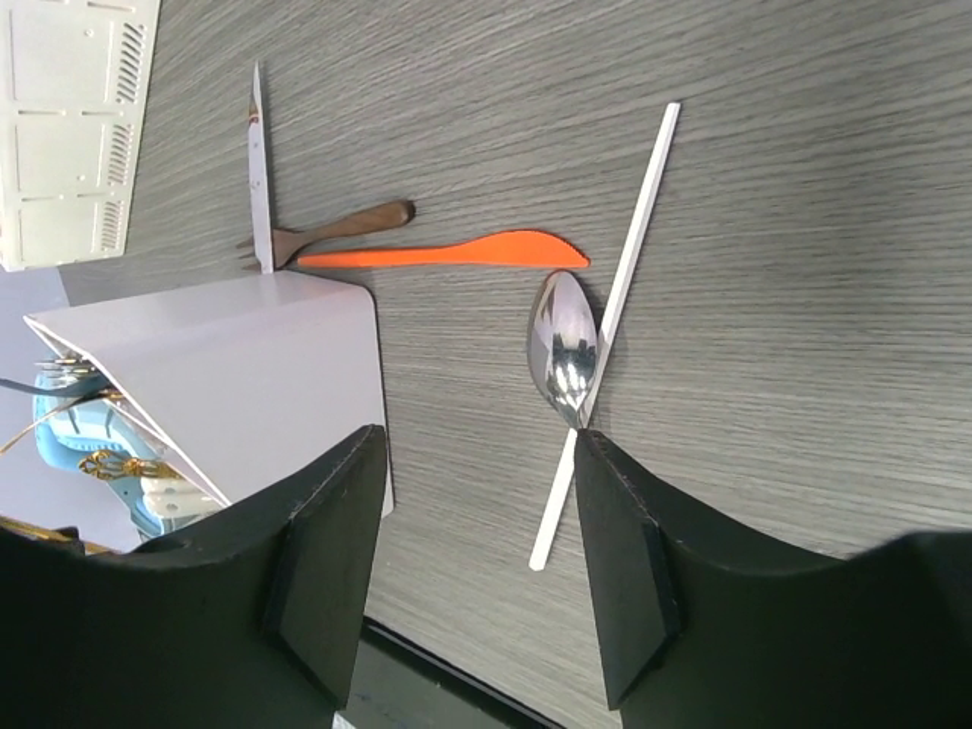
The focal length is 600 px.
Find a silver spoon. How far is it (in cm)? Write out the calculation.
Pixel: (562, 334)
Endpoints: (561, 271), (561, 416)
Size in pixels = 416 - 271 = 145 px
Real size: about 5.7 cm
Distance = focal length * real size / size in pixels = 600 * 5.7 / 145 = 23.6 cm
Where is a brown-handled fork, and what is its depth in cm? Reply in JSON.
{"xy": [397, 213], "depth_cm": 27.6}
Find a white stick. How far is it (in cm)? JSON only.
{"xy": [653, 178], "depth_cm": 19.5}
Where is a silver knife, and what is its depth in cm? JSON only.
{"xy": [254, 129], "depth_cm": 33.7}
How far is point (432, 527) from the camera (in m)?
0.342
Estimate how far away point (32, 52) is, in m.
0.351
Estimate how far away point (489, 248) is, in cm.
25.2
